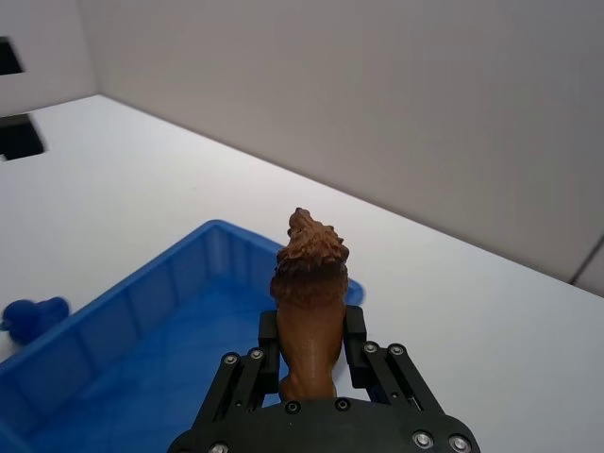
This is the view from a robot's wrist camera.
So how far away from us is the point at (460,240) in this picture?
about 50.6 centimeters
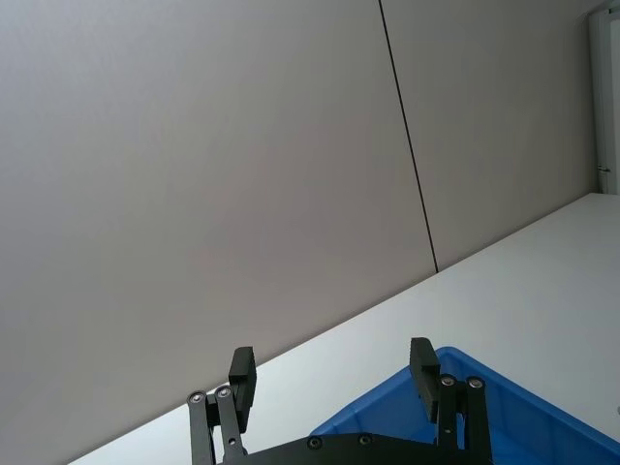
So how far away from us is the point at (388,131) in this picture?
about 60.2 centimeters
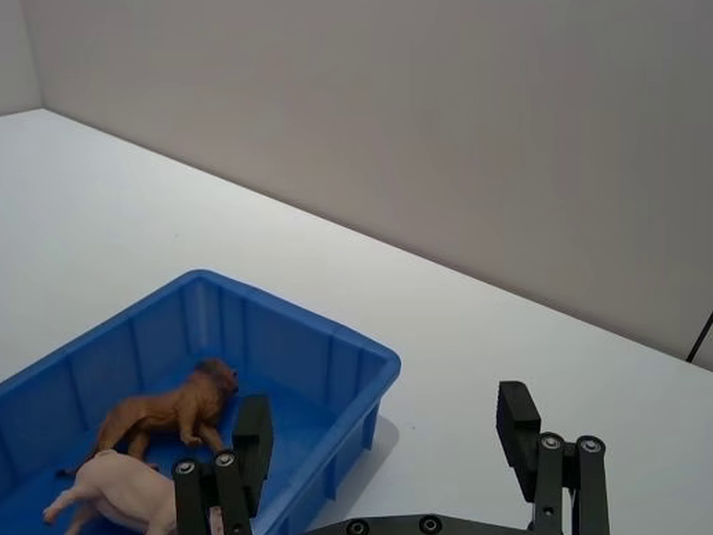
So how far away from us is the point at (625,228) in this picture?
about 47.7 centimeters
